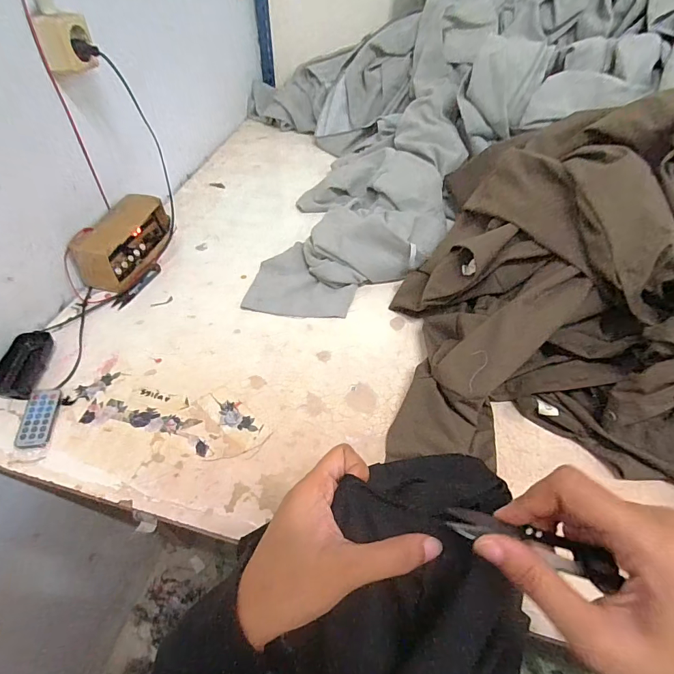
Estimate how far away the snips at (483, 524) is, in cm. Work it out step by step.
Edges: (447, 509), (625, 581)
True size across the view ≈ 10.3 cm
Size in the image = sqrt((625 - 447)^2 + (581 - 509)^2) = 192 px
Focal length ≈ 390 px
Depth = focal length * true size / size in the image = 390 * 10.3 / 192 = 20.9 cm
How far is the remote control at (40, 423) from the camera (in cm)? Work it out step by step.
Edges: (46, 389), (28, 449)
True size across the view ≈ 8.2 cm
Size in the image = sqrt((46 - 28)^2 + (449 - 389)^2) = 63 px
Depth = focal length * true size / size in the image = 390 * 8.2 / 63 = 50.8 cm
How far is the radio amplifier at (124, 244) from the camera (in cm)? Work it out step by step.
Edges: (80, 279), (166, 212)
True size across the view ≈ 19.2 cm
Size in the image = sqrt((166 - 80)^2 + (279 - 212)^2) = 109 px
Depth = focal length * true size / size in the image = 390 * 19.2 / 109 = 68.7 cm
